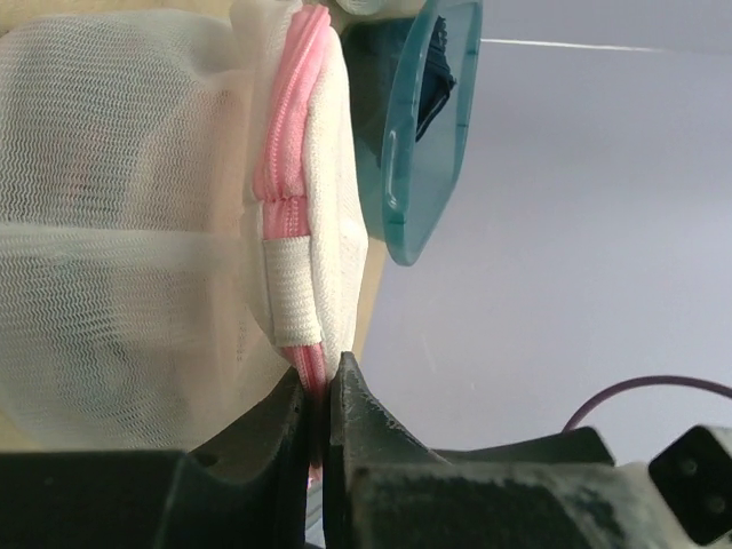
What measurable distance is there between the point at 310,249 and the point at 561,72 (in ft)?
2.750

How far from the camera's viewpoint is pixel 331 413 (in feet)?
0.340

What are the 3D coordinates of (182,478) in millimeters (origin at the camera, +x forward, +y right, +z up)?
(37, -14, -16)

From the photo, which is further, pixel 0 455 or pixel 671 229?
pixel 671 229

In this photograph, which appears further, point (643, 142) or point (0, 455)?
point (643, 142)

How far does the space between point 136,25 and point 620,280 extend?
730mm

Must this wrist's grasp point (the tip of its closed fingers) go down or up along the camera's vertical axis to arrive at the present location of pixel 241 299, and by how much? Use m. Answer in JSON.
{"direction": "up", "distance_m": 0.019}

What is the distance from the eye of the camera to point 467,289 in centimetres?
76.4

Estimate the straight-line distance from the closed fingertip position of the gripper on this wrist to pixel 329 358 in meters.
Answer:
0.026

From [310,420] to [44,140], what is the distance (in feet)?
0.353

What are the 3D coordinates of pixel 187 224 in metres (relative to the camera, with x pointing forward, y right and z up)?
(0.138, -0.051, 0.014)

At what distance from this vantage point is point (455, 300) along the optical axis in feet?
2.507

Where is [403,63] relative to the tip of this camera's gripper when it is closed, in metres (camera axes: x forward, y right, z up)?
(0.223, 0.039, 0.185)

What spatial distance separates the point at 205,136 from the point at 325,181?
46 millimetres

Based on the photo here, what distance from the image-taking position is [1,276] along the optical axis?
0.430 ft

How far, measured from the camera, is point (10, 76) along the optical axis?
13.7 cm

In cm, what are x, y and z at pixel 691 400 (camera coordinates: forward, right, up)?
(67.0, 44.0, -17.1)

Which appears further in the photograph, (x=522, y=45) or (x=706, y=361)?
(x=522, y=45)

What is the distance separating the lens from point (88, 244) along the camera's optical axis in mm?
135

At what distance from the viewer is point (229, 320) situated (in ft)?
0.462

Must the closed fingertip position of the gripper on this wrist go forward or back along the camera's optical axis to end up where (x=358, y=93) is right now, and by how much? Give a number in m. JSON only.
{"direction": "forward", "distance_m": 0.266}

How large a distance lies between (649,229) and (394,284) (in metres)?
0.386

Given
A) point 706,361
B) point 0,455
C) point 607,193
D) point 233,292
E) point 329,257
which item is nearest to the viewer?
point 0,455

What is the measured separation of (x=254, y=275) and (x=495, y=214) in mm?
710

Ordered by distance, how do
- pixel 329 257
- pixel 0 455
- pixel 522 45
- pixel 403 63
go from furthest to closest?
1. pixel 522 45
2. pixel 403 63
3. pixel 329 257
4. pixel 0 455

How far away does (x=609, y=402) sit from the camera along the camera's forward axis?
0.690 meters

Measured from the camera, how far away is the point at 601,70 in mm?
799
